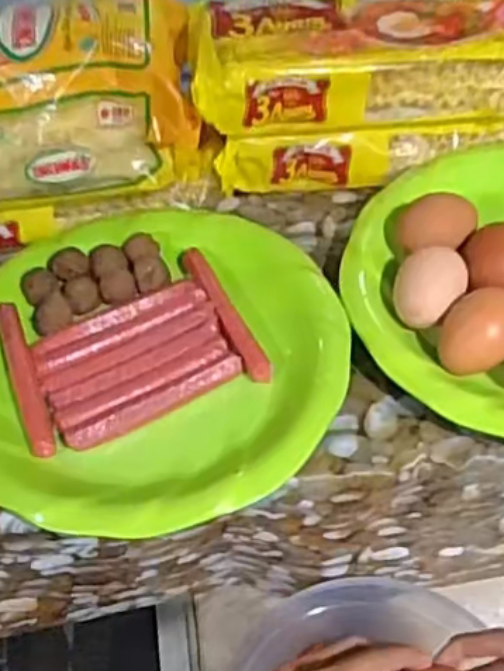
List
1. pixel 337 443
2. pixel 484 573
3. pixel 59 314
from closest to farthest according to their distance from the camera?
pixel 337 443 → pixel 59 314 → pixel 484 573

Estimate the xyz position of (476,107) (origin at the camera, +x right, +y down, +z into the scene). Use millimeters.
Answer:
(149, -147, 581)

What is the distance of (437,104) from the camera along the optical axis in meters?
0.578

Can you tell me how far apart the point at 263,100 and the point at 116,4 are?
11.3cm

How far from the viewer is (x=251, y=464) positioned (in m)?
0.421

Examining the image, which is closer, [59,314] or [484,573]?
[59,314]

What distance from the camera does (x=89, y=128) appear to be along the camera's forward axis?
0.537m

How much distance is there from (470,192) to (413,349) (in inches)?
5.85

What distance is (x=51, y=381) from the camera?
18.62 inches

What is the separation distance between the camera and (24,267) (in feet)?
1.743

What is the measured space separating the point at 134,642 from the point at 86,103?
393 millimetres

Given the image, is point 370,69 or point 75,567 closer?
point 75,567

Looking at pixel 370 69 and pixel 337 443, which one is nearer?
pixel 337 443

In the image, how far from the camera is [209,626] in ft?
1.978

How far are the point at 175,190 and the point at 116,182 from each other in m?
0.045

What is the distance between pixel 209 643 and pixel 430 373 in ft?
0.939

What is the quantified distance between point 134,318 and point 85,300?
0.121 feet

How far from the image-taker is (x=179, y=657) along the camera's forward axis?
22.82 inches

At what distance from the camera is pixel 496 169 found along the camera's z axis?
577mm

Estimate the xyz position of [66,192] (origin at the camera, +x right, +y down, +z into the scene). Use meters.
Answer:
(-0.122, -0.090, 0.545)

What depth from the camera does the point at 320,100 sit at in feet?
1.799

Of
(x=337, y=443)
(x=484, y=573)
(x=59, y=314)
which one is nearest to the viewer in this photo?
(x=337, y=443)

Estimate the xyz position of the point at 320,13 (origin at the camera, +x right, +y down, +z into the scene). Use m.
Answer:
(0.044, -0.207, 0.584)
